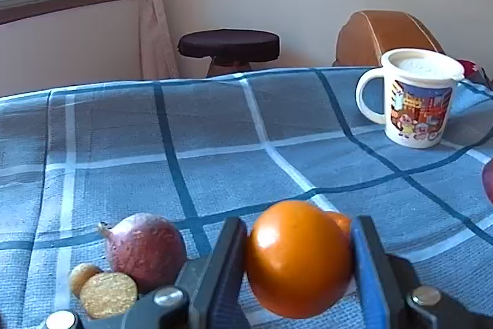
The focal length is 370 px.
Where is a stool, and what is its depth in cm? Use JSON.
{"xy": [230, 49], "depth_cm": 196.0}
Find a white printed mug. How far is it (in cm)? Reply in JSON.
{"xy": [420, 79], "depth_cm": 37.3}
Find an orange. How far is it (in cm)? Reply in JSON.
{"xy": [300, 253], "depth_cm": 10.2}
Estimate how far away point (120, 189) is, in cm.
29.5
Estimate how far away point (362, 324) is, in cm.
18.9
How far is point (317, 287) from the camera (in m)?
0.100
